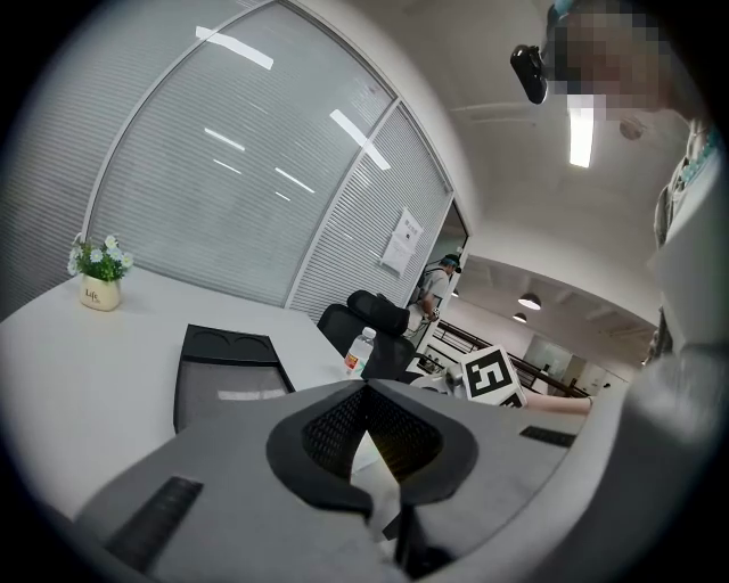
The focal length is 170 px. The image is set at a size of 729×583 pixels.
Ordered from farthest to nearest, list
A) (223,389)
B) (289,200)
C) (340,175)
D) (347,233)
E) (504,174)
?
(504,174) > (347,233) > (340,175) > (289,200) > (223,389)

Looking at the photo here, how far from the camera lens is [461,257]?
2324 mm

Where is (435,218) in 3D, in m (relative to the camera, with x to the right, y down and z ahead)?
(0.728, -0.758, 1.620)

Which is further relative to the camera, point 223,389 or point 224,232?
point 224,232

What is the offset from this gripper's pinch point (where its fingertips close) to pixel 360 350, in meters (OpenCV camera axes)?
(-0.022, 0.130, 0.409)

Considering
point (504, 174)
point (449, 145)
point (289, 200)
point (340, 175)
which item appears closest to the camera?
point (289, 200)

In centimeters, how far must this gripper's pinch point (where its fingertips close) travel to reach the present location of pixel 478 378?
15.8

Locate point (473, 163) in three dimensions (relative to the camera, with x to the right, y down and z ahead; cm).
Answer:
(143.2, -169.8, 173.9)

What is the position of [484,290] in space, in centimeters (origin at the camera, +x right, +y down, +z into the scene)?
(305.0, -1.5, 387.2)

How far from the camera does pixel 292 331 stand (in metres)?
0.699

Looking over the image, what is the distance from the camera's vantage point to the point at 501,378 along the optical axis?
0.154 m

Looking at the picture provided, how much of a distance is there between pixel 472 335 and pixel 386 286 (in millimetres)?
4058

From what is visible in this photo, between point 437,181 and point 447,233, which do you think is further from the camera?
point 447,233

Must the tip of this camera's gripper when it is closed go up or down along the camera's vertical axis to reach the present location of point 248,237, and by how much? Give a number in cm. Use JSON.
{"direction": "up", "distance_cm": 31.8}

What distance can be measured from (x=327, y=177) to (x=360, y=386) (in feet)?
3.478

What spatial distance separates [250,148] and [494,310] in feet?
18.013

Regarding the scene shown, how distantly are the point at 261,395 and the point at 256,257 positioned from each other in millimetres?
734

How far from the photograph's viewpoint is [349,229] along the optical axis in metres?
1.065

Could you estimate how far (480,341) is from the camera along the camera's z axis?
4.051 meters

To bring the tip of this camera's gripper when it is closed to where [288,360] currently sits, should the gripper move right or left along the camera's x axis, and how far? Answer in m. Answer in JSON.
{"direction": "left", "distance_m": 0.248}

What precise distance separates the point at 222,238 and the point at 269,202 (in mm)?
284

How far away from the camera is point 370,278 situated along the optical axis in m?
1.331

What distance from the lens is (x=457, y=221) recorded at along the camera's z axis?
2.088 m

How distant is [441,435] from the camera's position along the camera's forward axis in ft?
0.150

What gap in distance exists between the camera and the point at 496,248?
7.177ft

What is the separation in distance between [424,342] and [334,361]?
2.012 meters
